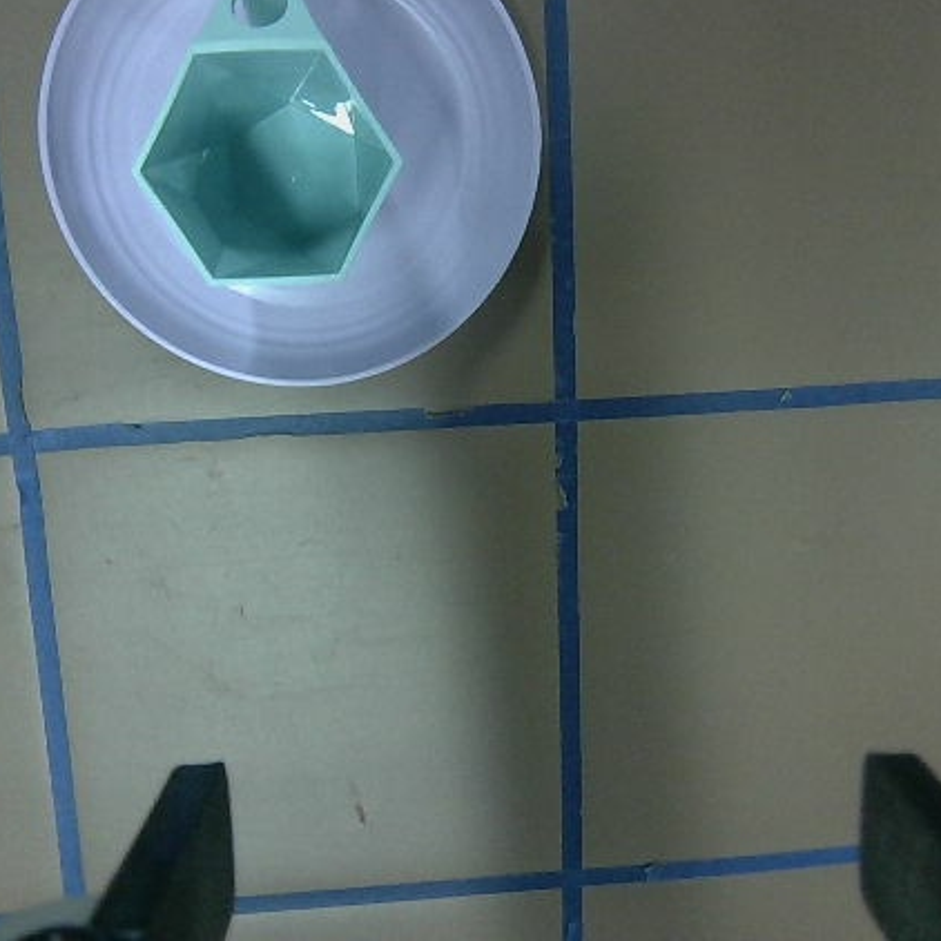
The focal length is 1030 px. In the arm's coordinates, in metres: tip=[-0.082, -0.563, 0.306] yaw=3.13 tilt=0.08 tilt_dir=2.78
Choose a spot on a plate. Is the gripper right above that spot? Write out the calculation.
Plate: pixel (420, 32)
Spot straight below the gripper: (437, 439)
Error right in the image ≈ -0.003 m
Error up in the image ≈ 0.175 m
Image right, in the arm's axes = (cos(yaw), sin(yaw)) = (cos(3.13), sin(3.13)) = (-1.000, 0.012)
Image up, in the arm's axes = (-sin(yaw), cos(yaw)) = (-0.012, -1.000)
Move = error right · image right + error up · image up = -0.003 · (-1.000, 0.012) + 0.175 · (-0.012, -1.000) = (0.001, -0.175) m
Target = tip + move = (-0.082, -0.563) + (0.001, -0.175) = (-0.081, -0.738) m
Distance to move = √(0.001² + (-0.175)²) = 0.175 m
Lined up (within 0.02 m)? 0.175 ≥ 0.02, so no
